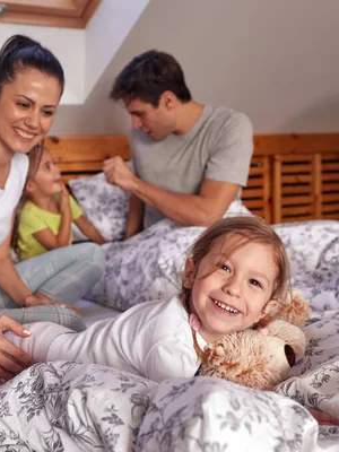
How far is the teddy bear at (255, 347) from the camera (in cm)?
109.8
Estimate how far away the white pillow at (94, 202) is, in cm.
249.6
